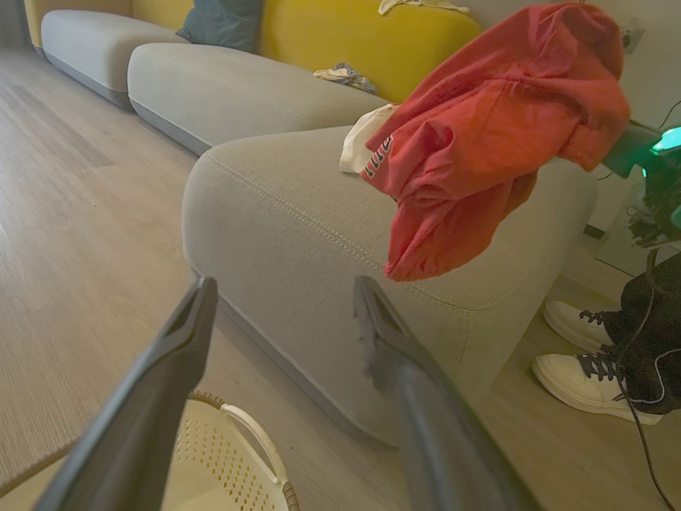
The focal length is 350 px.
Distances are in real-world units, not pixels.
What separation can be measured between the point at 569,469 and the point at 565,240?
41.3 centimetres

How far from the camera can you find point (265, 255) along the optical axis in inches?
19.68

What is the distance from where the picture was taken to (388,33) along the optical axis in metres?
1.29

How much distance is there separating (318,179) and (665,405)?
0.79 m

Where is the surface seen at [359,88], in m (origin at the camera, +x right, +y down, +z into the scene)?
(0.066, -0.605, 1.257)

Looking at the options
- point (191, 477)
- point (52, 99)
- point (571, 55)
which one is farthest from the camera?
point (52, 99)

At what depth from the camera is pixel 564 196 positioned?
0.74 m

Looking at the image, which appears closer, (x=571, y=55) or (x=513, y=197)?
(x=571, y=55)

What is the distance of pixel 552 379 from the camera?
83.1cm

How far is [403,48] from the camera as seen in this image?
50.33 inches

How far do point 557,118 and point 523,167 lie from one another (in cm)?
3.1

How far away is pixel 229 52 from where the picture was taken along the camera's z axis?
4.601 feet

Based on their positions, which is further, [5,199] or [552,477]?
[5,199]

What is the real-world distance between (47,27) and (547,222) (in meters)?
2.71

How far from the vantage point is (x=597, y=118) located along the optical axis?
185 mm

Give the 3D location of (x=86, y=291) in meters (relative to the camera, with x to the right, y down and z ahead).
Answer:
(-0.534, 0.077, 0.670)

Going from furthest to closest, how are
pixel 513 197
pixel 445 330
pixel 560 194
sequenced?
pixel 560 194 → pixel 445 330 → pixel 513 197

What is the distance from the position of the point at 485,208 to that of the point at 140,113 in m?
1.65

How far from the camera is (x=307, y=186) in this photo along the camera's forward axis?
1.638ft

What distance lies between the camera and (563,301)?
1.15m

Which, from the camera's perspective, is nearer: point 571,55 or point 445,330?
point 571,55

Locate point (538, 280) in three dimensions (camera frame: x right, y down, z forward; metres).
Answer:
(0.271, 0.034, 0.517)

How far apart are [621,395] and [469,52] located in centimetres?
85.5
